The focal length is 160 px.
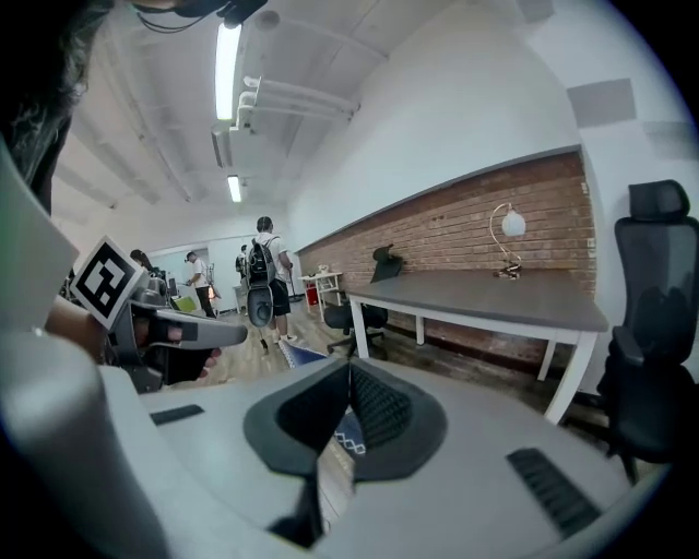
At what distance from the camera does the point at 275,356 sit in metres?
1.671

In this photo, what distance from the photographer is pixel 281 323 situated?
1.801m

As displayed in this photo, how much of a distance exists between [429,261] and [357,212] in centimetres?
102.5

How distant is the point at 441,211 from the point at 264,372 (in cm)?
214.4

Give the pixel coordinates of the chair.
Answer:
[655, 284]

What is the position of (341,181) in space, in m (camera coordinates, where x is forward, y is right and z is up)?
(2.051, -0.098, 1.278)

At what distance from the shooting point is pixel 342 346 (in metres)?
1.722

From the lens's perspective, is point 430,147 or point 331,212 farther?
point 331,212

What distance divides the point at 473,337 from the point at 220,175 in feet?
16.129

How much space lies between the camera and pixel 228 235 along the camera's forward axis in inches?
153.59

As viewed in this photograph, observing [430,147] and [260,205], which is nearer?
[430,147]

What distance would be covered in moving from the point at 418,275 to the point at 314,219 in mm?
2439

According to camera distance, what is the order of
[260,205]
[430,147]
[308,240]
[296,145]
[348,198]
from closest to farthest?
[430,147]
[348,198]
[296,145]
[308,240]
[260,205]

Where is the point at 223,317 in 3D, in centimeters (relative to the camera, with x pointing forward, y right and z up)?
(363.2, -327.3, -107.9)

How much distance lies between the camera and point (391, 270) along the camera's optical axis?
1497 mm

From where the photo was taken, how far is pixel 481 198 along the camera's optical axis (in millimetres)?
887

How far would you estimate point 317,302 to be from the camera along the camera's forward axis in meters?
3.594

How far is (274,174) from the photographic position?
311.5 centimetres
